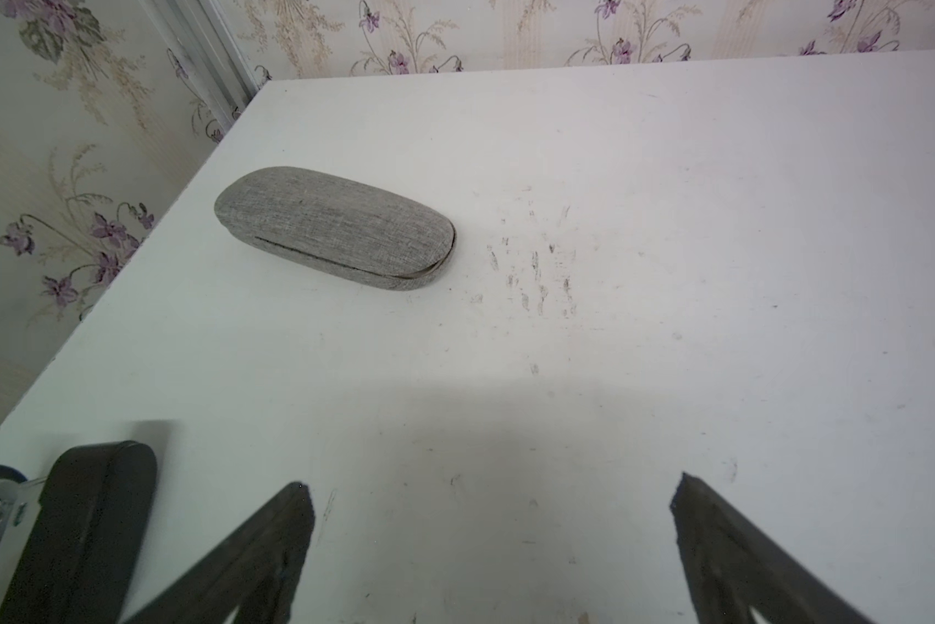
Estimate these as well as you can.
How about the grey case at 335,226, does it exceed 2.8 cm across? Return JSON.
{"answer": true}
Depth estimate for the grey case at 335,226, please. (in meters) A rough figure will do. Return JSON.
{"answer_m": 0.22}
